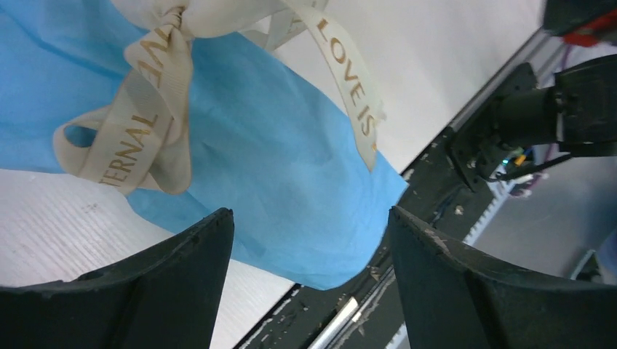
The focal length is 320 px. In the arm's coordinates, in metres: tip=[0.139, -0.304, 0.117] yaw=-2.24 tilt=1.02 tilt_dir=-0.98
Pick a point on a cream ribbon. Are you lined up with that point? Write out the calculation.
Cream ribbon: pixel (135, 158)
Where the gripper would land if it went straight down: (272, 210)
Offset right in the image ~ -0.073 m
Offset up in the image ~ 0.025 m
Image right, in the arm's axes = (cos(yaw), sin(yaw)) = (cos(-2.24), sin(-2.24)) = (-0.620, -0.784)
Image up, in the arm's axes = (-sin(yaw), cos(yaw)) = (0.784, -0.620)
Move = offset right * image right + offset up * image up = -0.073 * (-0.620, -0.784) + 0.025 * (0.784, -0.620) = (0.065, 0.042) m
Target = tip + move = (0.139, -0.304) + (0.065, 0.042) = (0.204, -0.262) m
Distance to move = sqrt(0.065**2 + 0.042**2) = 0.077 m
Lined up (within 0.02 m)? 0.077 >= 0.02, so no
